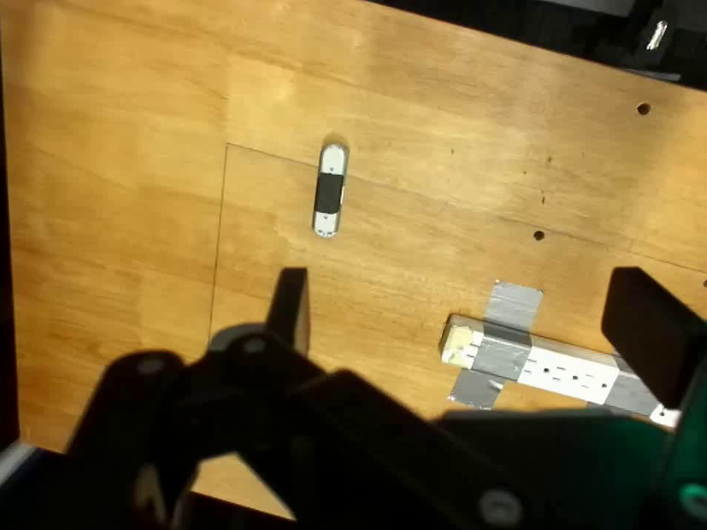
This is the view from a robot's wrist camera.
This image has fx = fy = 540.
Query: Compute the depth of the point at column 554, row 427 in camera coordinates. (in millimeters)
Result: 91 mm
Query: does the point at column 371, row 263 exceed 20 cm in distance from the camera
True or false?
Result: true
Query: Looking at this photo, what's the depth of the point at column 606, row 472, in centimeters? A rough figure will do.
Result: 8 cm
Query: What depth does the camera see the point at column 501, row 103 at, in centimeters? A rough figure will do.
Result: 45 cm
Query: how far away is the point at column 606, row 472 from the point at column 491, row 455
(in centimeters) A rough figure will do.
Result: 2 cm
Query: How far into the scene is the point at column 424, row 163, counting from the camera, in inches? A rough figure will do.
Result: 19 in
